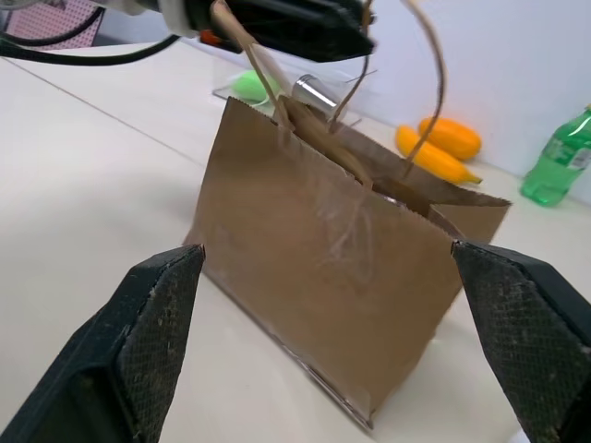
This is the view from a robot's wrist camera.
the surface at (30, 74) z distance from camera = 21 inches
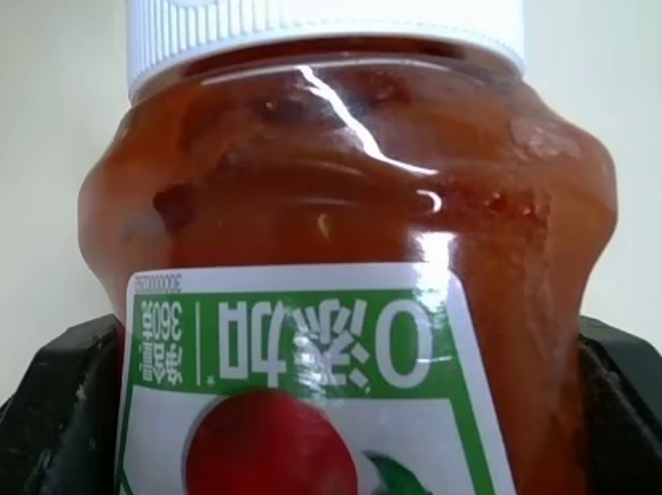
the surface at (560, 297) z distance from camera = 3 inches
